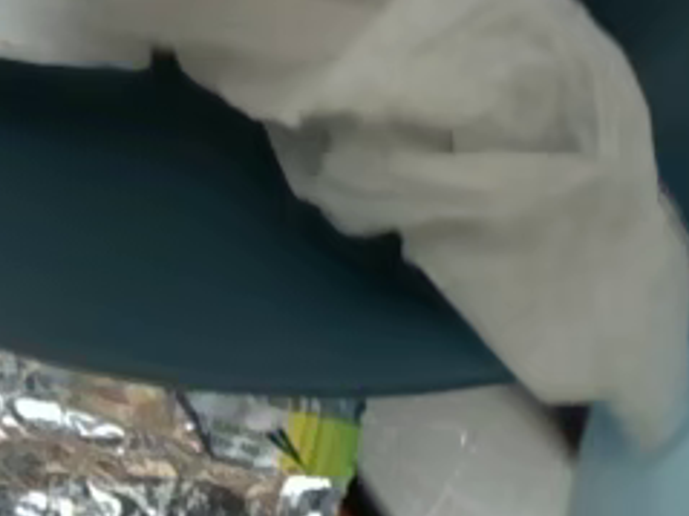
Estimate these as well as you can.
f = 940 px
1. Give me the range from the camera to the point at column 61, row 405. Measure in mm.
127 millimeters
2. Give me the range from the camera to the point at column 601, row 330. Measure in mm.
90 millimeters
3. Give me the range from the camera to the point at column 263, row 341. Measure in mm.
103 millimeters
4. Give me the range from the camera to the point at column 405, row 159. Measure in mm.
102 millimeters
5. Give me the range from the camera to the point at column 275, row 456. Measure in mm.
124 millimeters
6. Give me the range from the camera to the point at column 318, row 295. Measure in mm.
110 millimeters
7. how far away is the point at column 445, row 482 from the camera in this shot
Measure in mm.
150 millimeters
